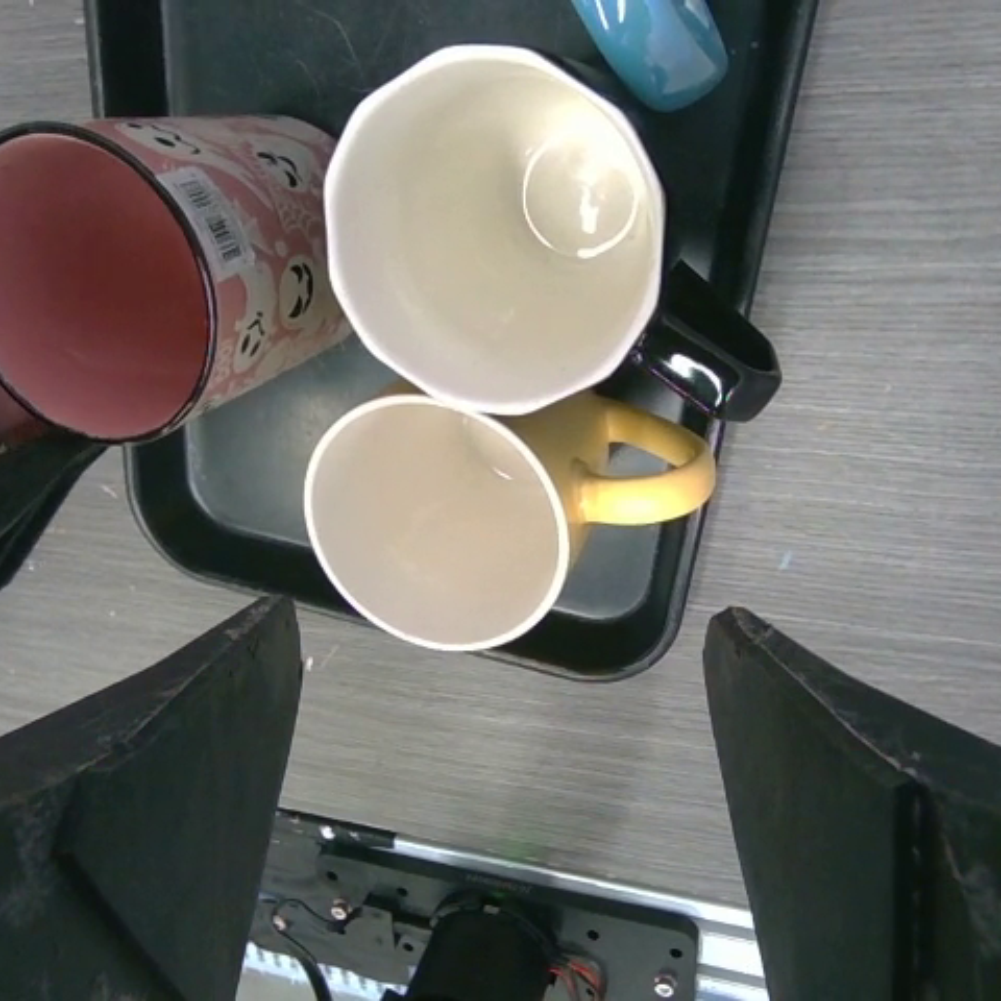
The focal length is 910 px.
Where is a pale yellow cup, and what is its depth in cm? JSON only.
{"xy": [459, 499], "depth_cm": 32.2}
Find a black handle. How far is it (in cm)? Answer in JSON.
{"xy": [703, 353], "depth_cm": 21.9}
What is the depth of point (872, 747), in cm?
8.5
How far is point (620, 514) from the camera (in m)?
0.25
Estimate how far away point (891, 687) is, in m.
0.35
